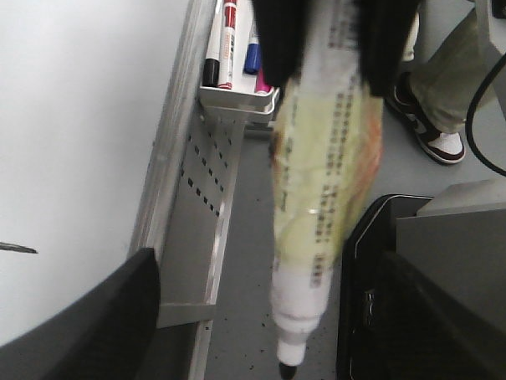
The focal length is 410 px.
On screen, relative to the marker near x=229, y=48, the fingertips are lower.
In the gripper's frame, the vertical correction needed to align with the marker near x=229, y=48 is 3.3 centimeters up.
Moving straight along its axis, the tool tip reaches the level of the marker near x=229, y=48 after 33.9 centimeters.
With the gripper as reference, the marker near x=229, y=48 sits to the left.
